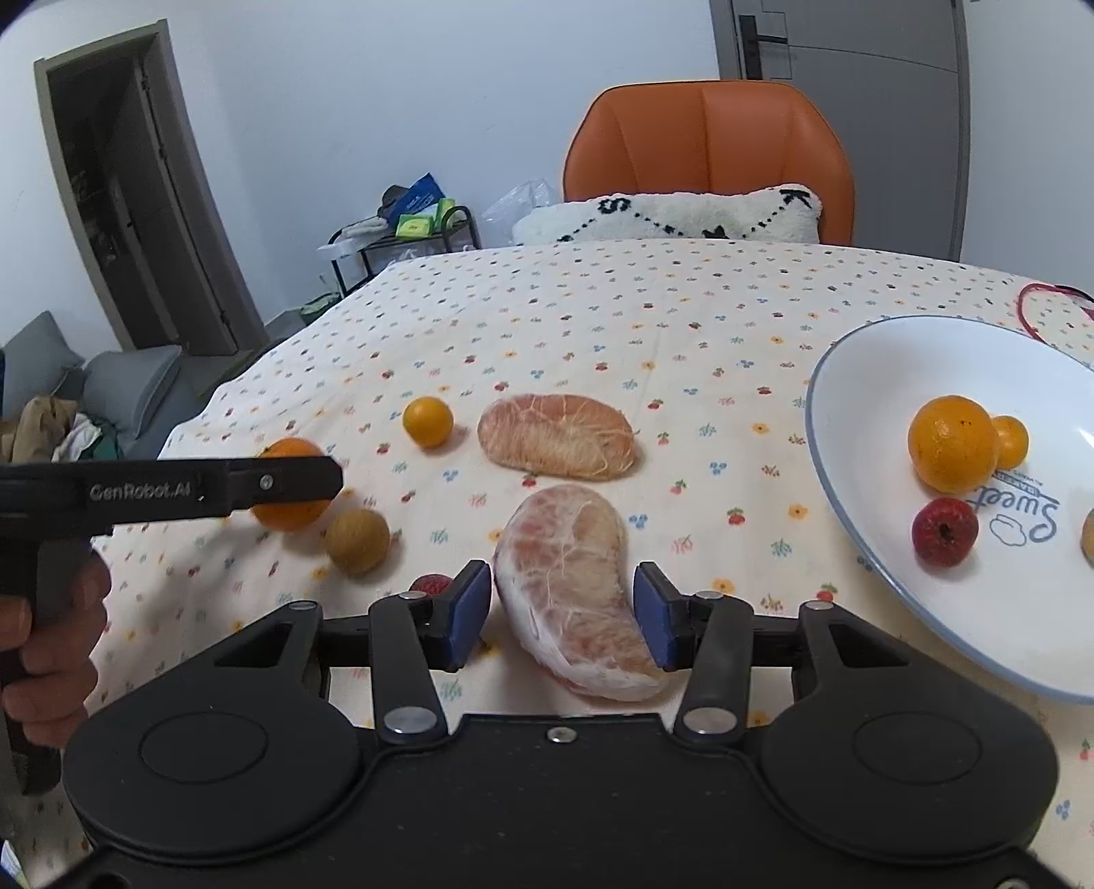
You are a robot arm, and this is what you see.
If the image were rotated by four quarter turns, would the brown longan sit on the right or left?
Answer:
left
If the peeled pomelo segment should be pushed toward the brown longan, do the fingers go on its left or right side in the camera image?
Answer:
right
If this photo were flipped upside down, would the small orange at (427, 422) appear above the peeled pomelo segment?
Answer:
no
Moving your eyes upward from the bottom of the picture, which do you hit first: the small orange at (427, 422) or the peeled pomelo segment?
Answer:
the peeled pomelo segment
